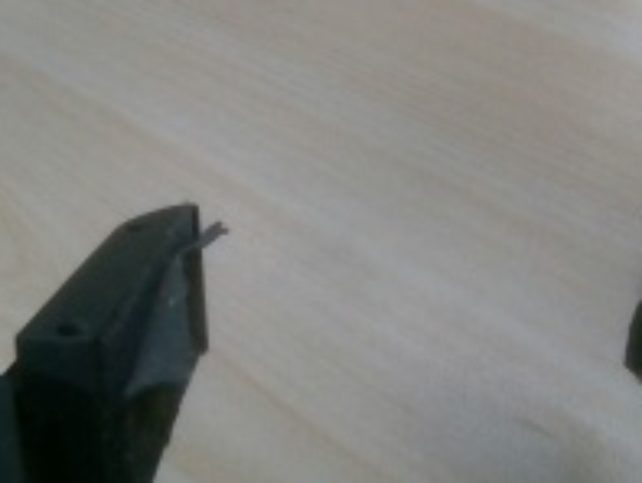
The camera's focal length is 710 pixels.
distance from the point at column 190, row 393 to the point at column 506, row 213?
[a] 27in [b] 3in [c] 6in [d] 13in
b
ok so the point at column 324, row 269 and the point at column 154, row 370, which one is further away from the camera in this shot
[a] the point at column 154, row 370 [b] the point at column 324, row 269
b
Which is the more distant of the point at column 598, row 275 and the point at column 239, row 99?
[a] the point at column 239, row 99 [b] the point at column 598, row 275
a
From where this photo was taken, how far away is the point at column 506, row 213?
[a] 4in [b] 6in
b
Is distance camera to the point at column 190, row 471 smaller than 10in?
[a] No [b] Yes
b
